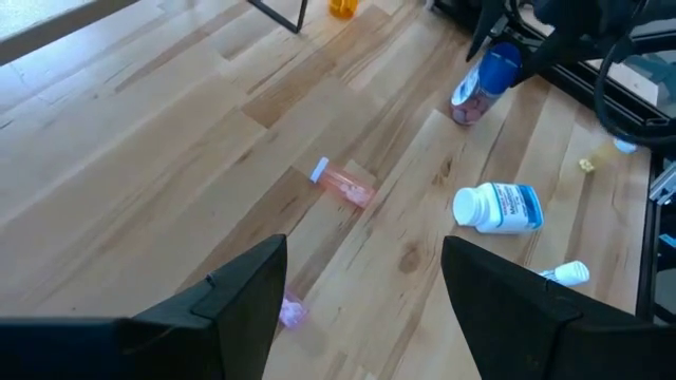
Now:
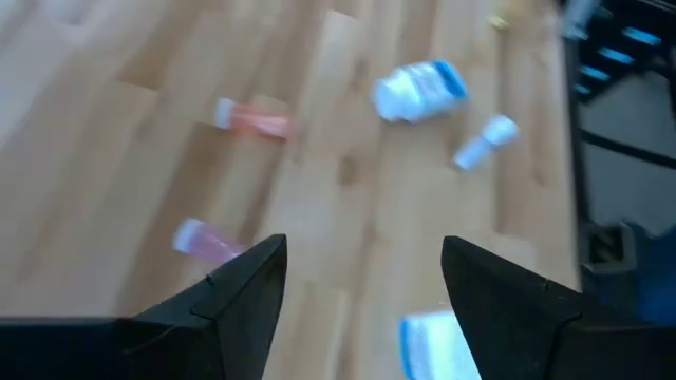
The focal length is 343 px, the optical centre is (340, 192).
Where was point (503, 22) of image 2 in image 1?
[591, 167]
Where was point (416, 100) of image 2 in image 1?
[493, 215]
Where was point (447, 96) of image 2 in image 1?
[523, 220]
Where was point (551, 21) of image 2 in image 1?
[639, 180]
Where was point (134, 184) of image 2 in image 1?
[222, 202]
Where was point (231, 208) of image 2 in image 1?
[295, 254]
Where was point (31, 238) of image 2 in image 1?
[124, 218]
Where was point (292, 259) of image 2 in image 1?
[333, 323]
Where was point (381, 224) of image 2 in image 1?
[426, 321]
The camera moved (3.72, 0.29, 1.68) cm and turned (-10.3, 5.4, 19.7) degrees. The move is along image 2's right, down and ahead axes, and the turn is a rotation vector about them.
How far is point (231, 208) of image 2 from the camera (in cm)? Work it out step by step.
Match in image 1: (295, 254)
Lens distortion: small
Without the rotation = (295, 254) rotated by (10.3, -5.4, -19.7) degrees = (277, 210)
Parallax in x = 277 - 231 = 46 px
Pixels from centre = 277 - 340 = -63 px
Depth = (focal length * move right - pixels from centre * move ahead) / parallax = (343 * 3.72 - (-63) * 1.68) / 46 = (1275.96 - (-105.84)) / 46 = 1381.8 / 46 = 30.0 cm
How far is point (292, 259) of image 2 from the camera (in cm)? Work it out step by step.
Match in image 1: (333, 323)
Lens distortion: small
Without the rotation = (333, 323) rotated by (10.3, -5.4, -19.7) degrees = (335, 258)
Parallax in x = 335 - 292 = 43 px
Pixels from centre = 335 - 340 = -5 px
Depth = (focal length * move right - pixels from centre * move ahead) / parallax = (343 * 3.72 - (-5) * 1.68) / 43 = (1275.96 - (-8.4)) / 43 = 1284.36 / 43 = 29.9 cm
